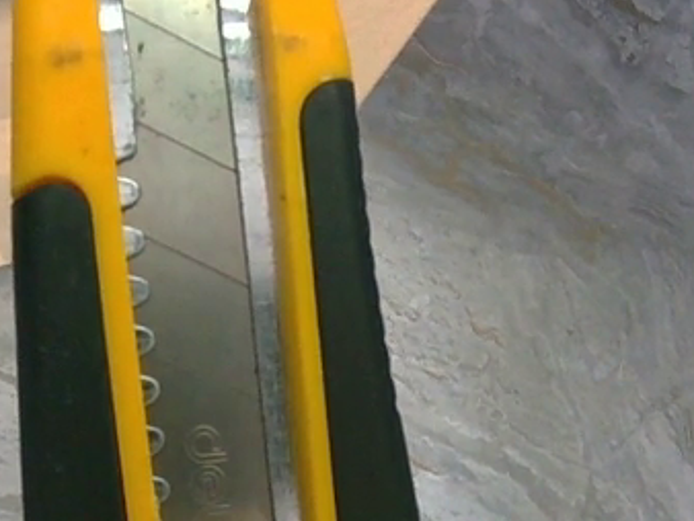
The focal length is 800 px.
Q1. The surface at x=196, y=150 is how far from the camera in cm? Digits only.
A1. 7.8

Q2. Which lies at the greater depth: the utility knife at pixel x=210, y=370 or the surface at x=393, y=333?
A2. surface at x=393, y=333

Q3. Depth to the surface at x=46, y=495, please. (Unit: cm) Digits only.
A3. 5.9

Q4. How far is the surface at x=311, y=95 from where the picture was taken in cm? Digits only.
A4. 7.3

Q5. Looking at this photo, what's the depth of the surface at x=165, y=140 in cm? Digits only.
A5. 7.7

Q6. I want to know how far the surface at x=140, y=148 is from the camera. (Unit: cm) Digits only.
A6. 7.7

